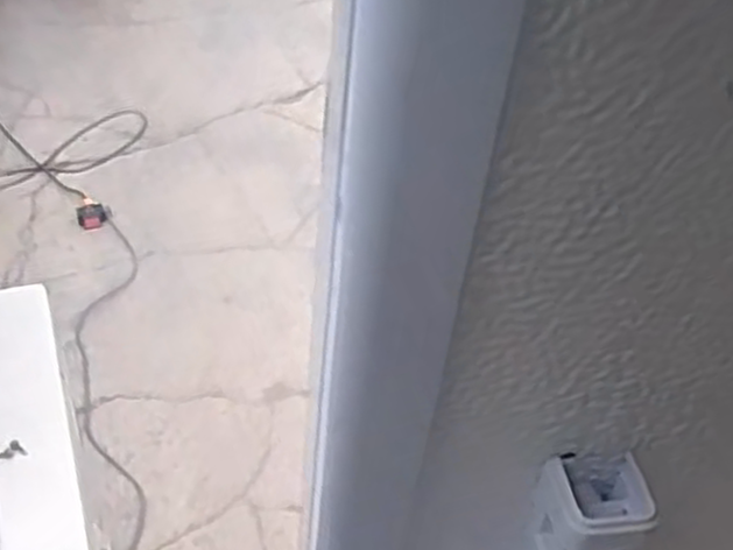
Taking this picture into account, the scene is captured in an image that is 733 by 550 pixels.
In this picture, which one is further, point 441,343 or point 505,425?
point 505,425

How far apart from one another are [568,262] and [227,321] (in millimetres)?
2128

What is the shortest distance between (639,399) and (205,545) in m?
1.717

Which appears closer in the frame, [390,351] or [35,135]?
[390,351]

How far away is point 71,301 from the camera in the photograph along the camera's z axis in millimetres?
2292

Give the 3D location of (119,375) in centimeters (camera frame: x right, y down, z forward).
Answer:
(-56.7, 23.2, 204.7)

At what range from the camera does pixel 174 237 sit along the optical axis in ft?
8.109

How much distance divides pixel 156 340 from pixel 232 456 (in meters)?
0.375

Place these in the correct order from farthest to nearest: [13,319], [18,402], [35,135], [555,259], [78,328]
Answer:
[35,135] > [78,328] > [13,319] > [18,402] > [555,259]

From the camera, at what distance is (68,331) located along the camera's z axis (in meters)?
2.234

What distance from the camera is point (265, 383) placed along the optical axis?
82.03 inches

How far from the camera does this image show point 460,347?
0.594ft

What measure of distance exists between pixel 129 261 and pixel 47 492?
1.387 metres

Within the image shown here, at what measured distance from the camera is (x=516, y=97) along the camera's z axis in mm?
142

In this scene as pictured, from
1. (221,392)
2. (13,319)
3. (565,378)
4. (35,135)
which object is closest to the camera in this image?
(565,378)

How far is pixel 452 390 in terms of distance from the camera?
0.190m

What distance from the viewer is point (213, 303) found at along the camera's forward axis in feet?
7.465

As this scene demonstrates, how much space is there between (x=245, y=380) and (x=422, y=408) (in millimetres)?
1917

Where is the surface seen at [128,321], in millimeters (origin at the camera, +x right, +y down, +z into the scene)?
(-593, 115, 2228)

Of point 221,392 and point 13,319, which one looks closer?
point 13,319

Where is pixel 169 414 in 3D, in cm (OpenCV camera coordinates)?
(-43.7, 31.0, 198.6)

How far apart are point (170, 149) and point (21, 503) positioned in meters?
1.771

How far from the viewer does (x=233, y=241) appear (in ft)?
8.171
